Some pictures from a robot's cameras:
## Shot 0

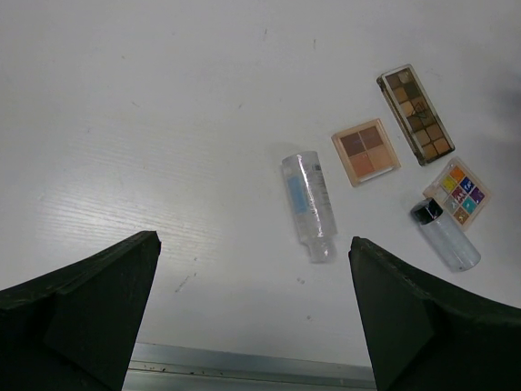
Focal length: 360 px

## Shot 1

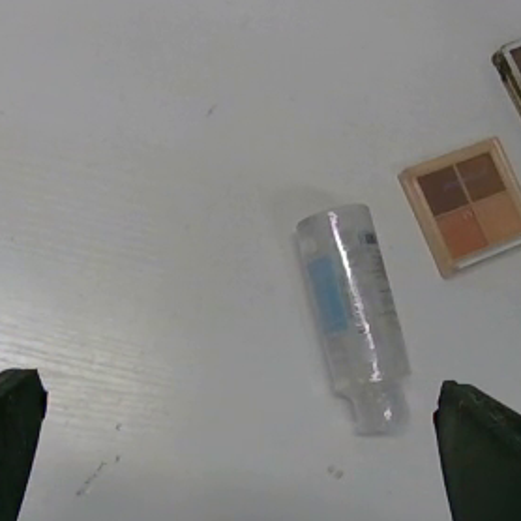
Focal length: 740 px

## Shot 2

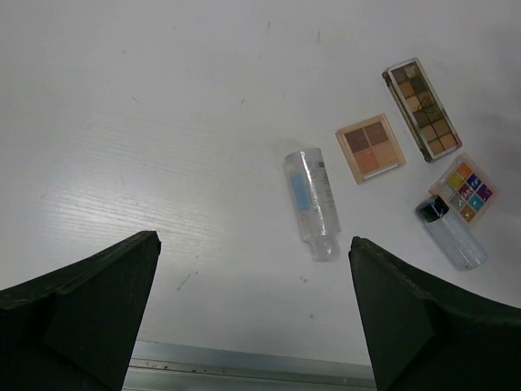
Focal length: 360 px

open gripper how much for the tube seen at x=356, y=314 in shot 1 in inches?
about 1.6 in
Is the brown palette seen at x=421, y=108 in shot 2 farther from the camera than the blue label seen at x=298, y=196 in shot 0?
yep
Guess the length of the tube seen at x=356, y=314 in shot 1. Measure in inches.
about 4.9 in
